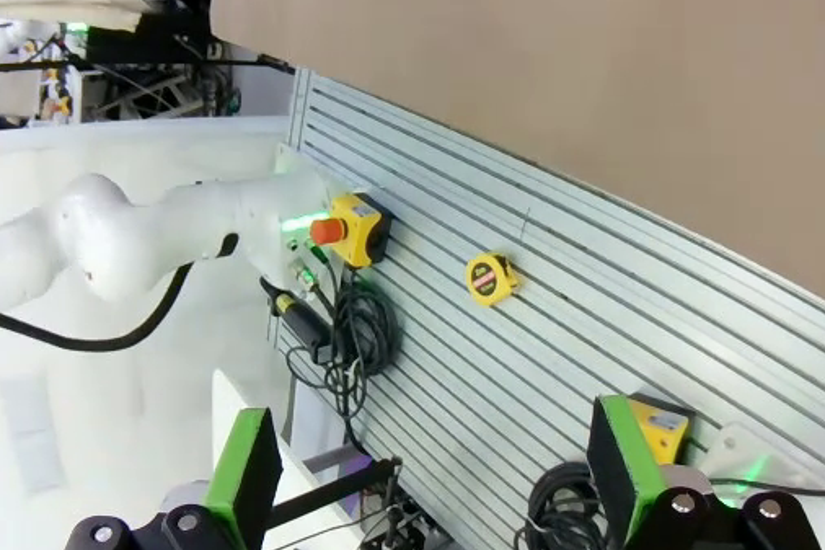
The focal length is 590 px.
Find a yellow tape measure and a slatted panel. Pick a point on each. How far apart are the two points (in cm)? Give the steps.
Yellow tape measure: pixel (491, 276), depth ≈ 68.3 cm
Slatted panel: pixel (586, 314), depth ≈ 61.3 cm
Gap across the image ≈ 10.1 cm
Depth gap = 68.3 − 61.3 = 7.0 cm
Straight-line distance = √(gap across the image² + depth gap²) = √(10.1² + 7.0²) = 12.3 cm
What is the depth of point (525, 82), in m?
0.46
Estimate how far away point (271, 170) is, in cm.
216.3
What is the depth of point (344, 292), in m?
0.88
